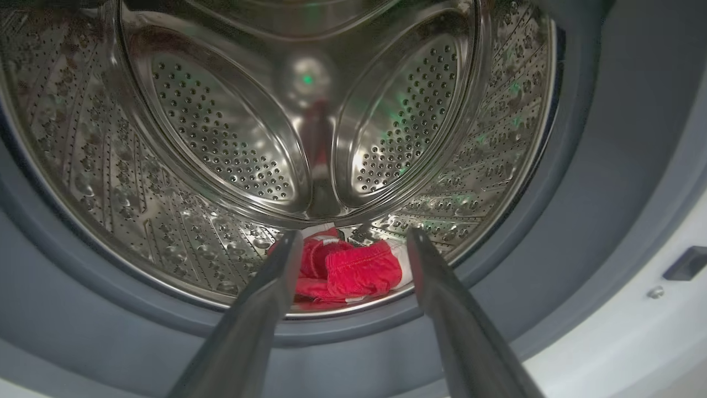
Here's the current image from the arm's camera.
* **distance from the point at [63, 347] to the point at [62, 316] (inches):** 0.8
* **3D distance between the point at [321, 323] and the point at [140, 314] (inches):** 5.7
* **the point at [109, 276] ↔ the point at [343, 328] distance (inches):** 7.3
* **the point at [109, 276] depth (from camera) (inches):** 7.7
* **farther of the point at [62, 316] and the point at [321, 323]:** point at [321, 323]
